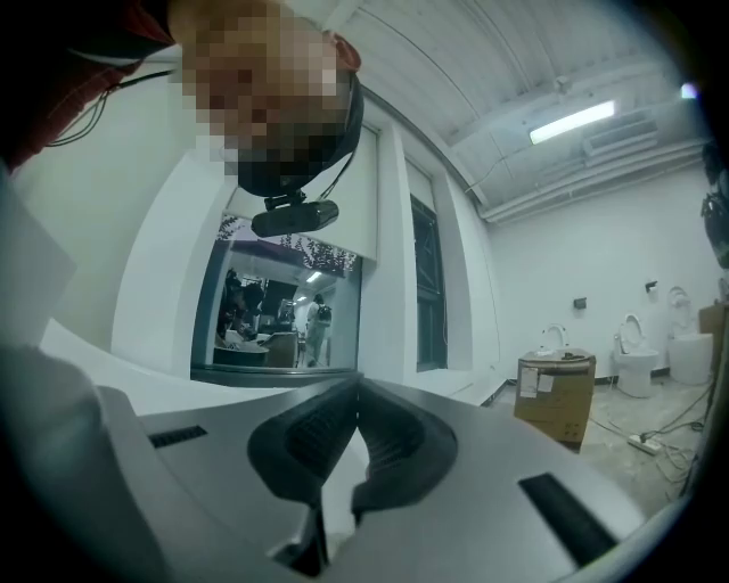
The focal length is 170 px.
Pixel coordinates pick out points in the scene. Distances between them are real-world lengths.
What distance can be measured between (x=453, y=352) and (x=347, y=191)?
1.41m

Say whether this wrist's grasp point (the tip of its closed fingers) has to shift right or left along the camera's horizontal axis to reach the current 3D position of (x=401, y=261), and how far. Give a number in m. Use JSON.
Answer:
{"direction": "right", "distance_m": 0.205}

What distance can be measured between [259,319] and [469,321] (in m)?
1.45

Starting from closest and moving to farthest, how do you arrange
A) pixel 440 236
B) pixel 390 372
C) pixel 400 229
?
pixel 390 372 < pixel 400 229 < pixel 440 236

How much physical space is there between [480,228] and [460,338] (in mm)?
1737

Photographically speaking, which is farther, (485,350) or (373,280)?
(485,350)

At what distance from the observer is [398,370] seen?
706mm

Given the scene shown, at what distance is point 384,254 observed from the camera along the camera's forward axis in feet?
3.04

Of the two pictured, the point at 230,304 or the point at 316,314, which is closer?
the point at 230,304

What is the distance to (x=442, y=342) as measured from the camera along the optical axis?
1.35m

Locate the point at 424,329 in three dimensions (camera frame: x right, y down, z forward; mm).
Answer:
(532, 313, 1379)

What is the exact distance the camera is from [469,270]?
1362 millimetres

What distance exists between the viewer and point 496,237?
229.0 cm

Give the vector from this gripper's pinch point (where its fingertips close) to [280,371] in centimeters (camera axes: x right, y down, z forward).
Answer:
(-39.1, 34.3, 66.5)

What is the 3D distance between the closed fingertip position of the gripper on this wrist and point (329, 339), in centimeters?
98.6

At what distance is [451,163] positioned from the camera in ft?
5.40

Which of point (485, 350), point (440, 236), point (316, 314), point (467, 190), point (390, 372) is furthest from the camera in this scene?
point (467, 190)

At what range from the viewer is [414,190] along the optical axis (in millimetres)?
1462

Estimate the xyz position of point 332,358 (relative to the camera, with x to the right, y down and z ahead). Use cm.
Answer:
(-18.1, 41.5, 104.0)

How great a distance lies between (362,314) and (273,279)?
1.806 feet

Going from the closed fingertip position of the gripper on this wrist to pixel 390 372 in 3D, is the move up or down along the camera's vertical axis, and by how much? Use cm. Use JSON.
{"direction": "down", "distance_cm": 31.5}

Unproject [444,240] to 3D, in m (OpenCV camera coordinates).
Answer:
(0.808, -0.496, 1.526)

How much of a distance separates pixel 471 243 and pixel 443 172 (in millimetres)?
905

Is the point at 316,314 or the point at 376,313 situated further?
the point at 316,314

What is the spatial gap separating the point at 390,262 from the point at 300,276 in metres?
0.54

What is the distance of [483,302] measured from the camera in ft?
4.77

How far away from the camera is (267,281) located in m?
0.90
